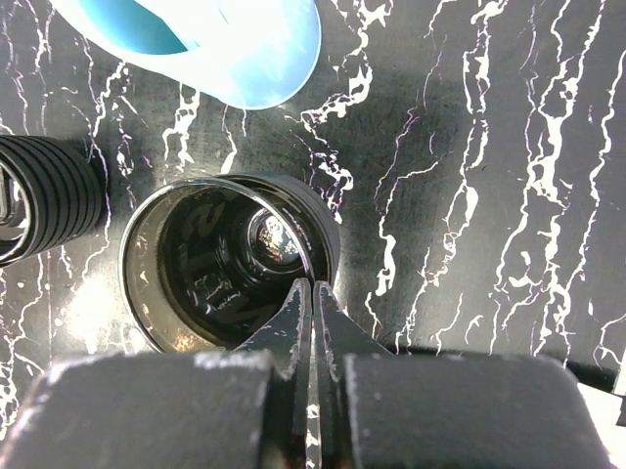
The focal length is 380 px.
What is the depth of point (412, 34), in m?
0.283
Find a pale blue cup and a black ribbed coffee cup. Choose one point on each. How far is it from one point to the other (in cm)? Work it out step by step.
Pale blue cup: at (255, 56), depth ≈ 18.9 cm
Black ribbed coffee cup: at (51, 190), depth ≈ 26.6 cm
Difference in the image plane ≈ 16.6 cm
Depth difference = 26.6 - 18.9 = 7.7 cm
Distance = sqrt(difference in the image plane^2 + depth difference^2) = sqrt(16.6^2 + 7.7^2) = 18.3 cm
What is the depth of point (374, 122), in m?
0.298
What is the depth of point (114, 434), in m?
0.030
